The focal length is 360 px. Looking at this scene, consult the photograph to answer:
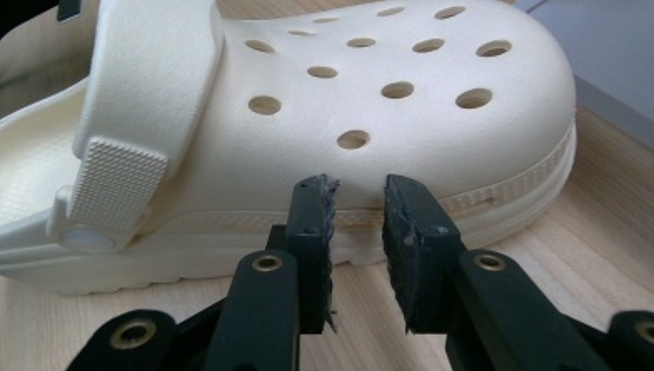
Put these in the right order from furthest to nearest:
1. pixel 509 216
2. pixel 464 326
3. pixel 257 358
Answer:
pixel 509 216
pixel 464 326
pixel 257 358

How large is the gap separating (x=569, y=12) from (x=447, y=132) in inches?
5.76

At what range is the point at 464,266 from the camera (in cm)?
6.9

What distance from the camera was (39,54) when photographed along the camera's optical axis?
30.0 centimetres

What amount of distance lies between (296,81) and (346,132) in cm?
2.5

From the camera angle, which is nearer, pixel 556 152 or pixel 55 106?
pixel 556 152

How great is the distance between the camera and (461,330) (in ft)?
0.233

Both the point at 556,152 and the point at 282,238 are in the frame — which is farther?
the point at 556,152

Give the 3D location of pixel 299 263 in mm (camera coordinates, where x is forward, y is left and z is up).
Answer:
(74, 6, -16)

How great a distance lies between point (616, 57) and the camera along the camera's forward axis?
165mm

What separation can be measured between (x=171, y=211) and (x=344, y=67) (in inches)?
2.85

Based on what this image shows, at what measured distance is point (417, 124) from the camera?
0.098m

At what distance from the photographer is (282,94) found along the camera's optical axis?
10.3 cm

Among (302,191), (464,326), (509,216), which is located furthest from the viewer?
(509,216)

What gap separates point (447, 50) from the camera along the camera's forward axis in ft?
0.386

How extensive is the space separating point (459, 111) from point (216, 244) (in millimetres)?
95

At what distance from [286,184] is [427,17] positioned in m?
0.091

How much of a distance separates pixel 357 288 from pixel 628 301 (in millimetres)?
94

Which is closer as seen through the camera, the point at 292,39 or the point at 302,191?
the point at 302,191

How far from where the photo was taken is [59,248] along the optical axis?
0.434ft

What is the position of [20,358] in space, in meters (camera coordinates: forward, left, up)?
(0.166, 0.141, -0.080)

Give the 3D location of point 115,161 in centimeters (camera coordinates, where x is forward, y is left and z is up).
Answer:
(8.8, 5.2, 0.6)

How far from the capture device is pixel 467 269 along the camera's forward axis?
0.068m
